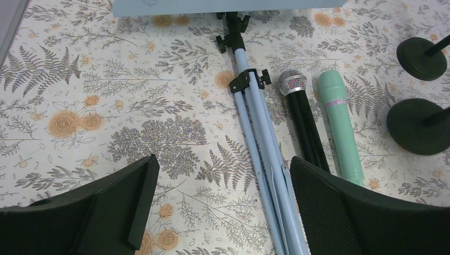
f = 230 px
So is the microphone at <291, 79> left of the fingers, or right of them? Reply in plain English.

Right, judging by the image.

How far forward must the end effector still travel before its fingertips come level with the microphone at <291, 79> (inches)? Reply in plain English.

I'd say 9.4 inches.

